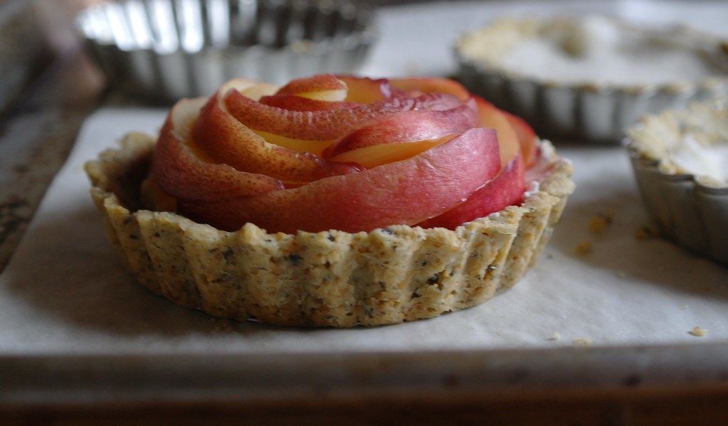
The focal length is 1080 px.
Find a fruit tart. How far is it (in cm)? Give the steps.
Position in the image: (334, 201)
Edges: (97, 205), (570, 190)
Apparent span = sqrt((570 - 97)^2 + (205 - 190)^2) = 473 px
Physical span ≈ 10.2 cm
Distance = focal length * physical span / apparent span = 1080 * 10.2 / 473 = 23.3 cm
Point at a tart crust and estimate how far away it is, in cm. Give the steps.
Position in the image: (322, 257)
Edges: (111, 242), (533, 260)
Apparent span = sqrt((533 - 111)^2 + (260 - 242)^2) = 422 px
Physical span ≈ 9.0 cm
Distance = focal length * physical span / apparent span = 1080 * 9.0 / 422 = 23.0 cm
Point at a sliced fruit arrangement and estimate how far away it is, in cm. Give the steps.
Position in the image: (340, 156)
Edges: (154, 158), (538, 153)
Apparent span = sqrt((538 - 154)^2 + (158 - 153)^2) = 384 px
Physical span ≈ 8.3 cm
Distance = focal length * physical span / apparent span = 1080 * 8.3 / 384 = 23.3 cm
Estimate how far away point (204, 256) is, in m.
0.226
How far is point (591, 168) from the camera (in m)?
0.321
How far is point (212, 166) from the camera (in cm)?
23.1
